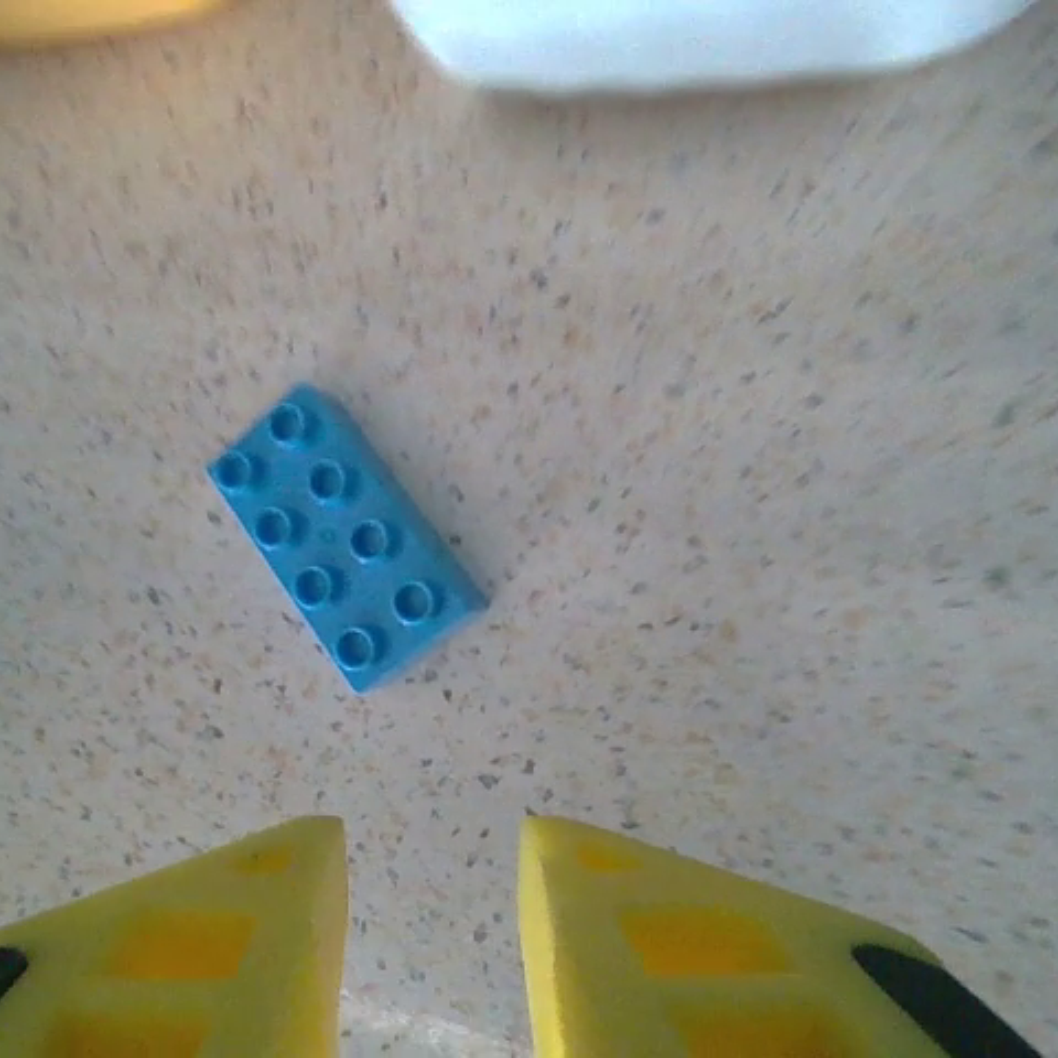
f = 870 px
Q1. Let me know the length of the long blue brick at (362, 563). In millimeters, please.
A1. Somewhere around 62 millimeters.

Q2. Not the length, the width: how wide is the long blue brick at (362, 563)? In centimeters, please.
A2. Best guess: 3.4 centimeters.

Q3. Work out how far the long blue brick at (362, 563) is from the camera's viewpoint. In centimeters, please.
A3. Estimated at 18.3 centimeters.

